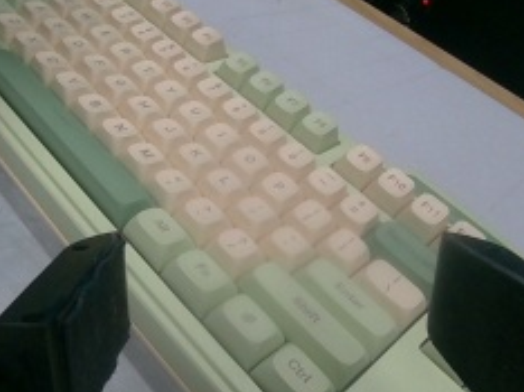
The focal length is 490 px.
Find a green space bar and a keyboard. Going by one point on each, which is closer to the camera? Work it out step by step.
Green space bar: pixel (115, 189), depth ≈ 18.3 cm
Keyboard: pixel (164, 144), depth ≈ 21.0 cm
Comparison: 18.3 < 21.0
Closer: green space bar
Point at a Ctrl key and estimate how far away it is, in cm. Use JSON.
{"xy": [289, 377], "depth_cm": 14.9}
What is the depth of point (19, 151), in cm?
19.8
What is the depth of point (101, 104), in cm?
21.5
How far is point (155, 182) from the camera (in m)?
0.191
